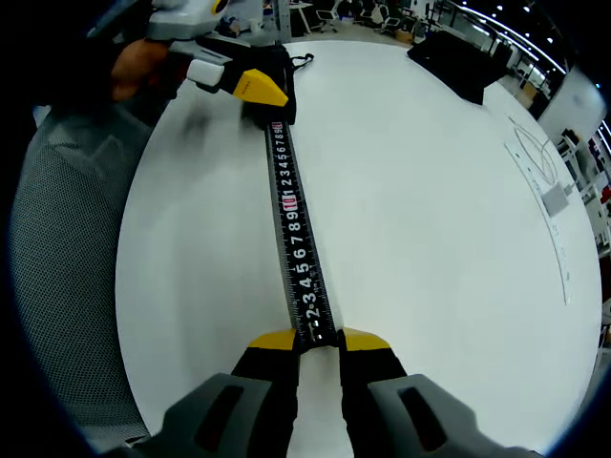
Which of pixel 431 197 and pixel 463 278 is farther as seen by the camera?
pixel 431 197

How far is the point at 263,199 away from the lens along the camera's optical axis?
16.2 centimetres

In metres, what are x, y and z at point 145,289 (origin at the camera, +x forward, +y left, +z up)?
(0.134, 0.154, -0.051)

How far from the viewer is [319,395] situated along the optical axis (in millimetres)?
107

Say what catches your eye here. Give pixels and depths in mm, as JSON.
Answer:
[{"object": "blade", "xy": [293, 224], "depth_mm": 141}]

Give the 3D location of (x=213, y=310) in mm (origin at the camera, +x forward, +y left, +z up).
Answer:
(130, 74, -56)

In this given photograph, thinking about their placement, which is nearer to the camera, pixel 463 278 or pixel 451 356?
pixel 451 356

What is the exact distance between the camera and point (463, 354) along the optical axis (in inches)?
4.31

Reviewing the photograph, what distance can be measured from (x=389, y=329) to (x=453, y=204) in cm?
13.0

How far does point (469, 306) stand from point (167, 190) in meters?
0.309

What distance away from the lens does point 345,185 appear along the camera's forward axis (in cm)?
16.6

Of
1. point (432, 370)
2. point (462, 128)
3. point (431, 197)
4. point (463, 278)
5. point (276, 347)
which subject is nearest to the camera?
point (276, 347)

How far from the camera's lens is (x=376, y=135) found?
0.190 metres

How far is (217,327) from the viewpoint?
12.5 cm

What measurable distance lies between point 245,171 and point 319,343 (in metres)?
0.155

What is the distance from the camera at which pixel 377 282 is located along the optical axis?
136mm

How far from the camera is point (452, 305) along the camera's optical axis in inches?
4.96

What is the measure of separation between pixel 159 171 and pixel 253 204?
0.484 ft
